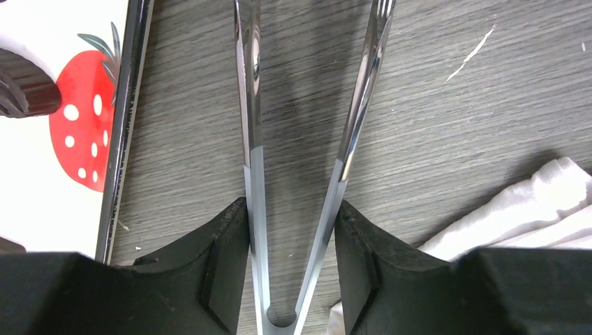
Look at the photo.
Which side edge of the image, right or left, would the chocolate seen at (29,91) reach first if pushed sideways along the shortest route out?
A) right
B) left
B) left
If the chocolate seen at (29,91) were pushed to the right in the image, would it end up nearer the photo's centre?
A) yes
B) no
A) yes
